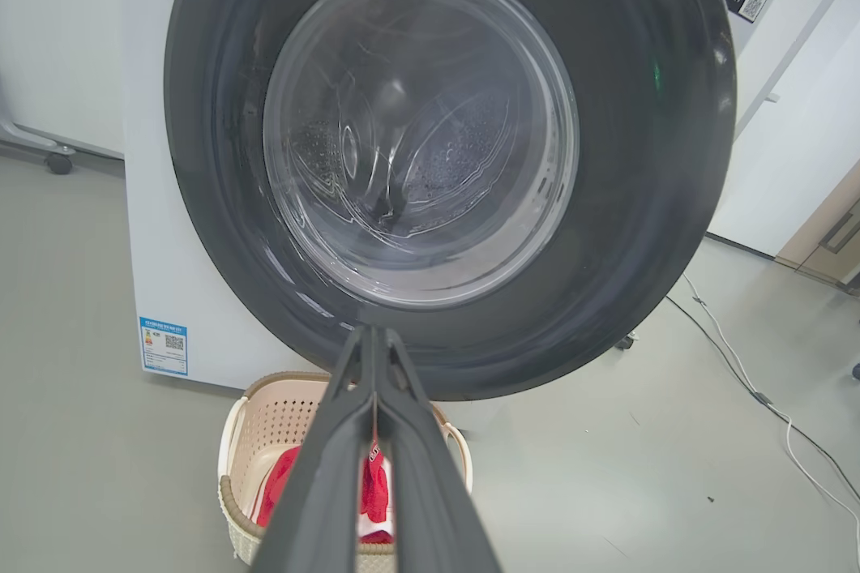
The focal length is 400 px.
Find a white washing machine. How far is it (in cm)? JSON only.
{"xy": [425, 160], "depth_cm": 46.8}
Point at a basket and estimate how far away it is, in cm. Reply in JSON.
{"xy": [274, 409], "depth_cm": 56.8}
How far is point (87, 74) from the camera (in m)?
0.957
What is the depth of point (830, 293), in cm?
296.5
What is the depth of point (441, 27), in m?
0.382
